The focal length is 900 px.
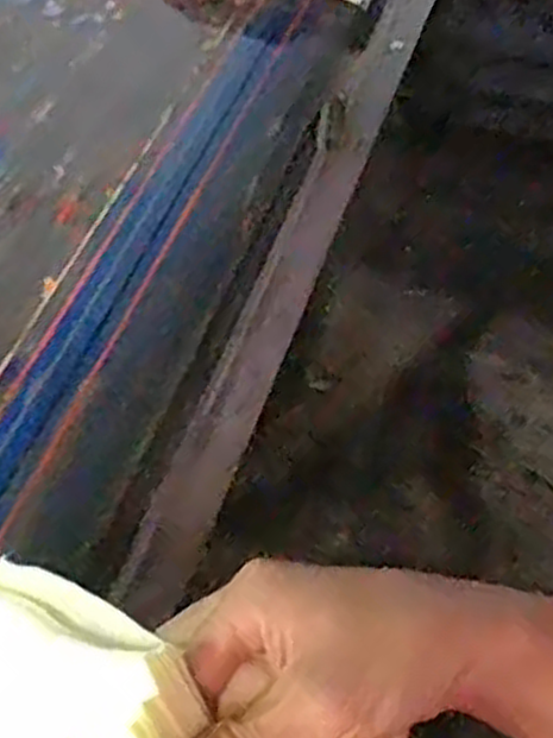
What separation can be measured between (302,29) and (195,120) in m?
0.16

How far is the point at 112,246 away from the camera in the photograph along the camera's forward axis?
73.9 centimetres

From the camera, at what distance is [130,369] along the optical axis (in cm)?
69.0

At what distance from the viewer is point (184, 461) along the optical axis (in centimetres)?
69.4

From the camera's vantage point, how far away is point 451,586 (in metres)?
0.34

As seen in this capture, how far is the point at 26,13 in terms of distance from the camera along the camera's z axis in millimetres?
921

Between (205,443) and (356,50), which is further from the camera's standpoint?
(356,50)

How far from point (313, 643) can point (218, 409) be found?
404 mm

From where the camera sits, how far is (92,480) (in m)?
0.66

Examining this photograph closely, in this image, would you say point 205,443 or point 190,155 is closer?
point 205,443

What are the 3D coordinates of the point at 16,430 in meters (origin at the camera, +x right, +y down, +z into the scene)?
(-0.183, 0.043, 0.648)

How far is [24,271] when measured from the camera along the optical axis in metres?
0.73

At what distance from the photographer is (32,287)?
0.72 metres

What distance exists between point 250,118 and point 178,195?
0.402 feet

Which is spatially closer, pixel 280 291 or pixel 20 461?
pixel 20 461

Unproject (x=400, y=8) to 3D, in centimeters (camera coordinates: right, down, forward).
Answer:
(13.1, -38.3, 93.9)

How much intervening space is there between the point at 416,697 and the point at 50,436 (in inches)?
15.91

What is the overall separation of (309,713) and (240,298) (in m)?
0.46

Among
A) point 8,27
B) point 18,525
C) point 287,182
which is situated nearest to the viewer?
point 18,525

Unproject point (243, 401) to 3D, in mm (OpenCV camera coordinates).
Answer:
(-26, 25, 718)

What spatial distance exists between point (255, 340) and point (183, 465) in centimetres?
11.5

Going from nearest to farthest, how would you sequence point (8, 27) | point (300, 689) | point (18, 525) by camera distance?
point (300, 689) → point (18, 525) → point (8, 27)

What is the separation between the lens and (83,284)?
714mm
